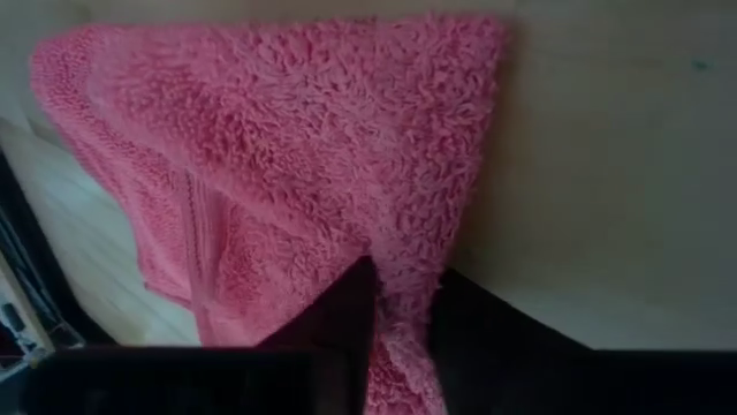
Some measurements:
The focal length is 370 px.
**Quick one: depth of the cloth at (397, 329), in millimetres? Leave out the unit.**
99

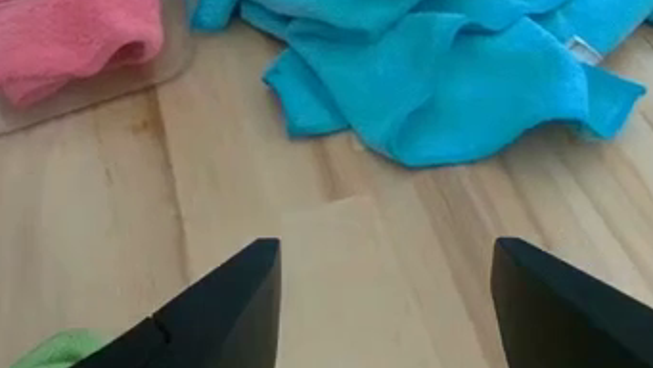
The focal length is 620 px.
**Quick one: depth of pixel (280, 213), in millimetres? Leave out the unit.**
302

